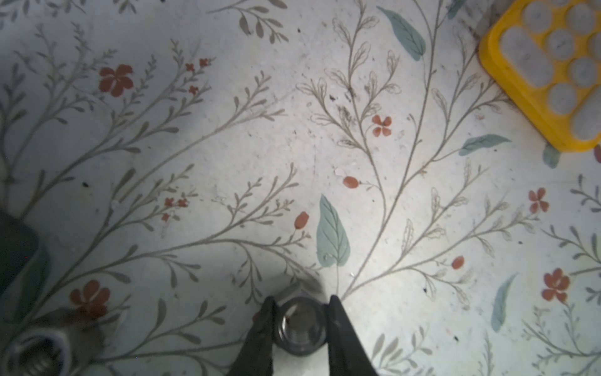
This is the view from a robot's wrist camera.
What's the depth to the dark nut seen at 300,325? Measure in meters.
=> Roughly 0.092 m
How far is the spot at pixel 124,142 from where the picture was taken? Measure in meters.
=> Roughly 0.094 m
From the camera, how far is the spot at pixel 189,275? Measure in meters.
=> Roughly 0.094 m
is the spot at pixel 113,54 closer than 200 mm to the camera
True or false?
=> True
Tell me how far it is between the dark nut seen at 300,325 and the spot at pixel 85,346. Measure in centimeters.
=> Roughly 8.4 cm
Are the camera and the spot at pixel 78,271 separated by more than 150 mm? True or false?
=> False
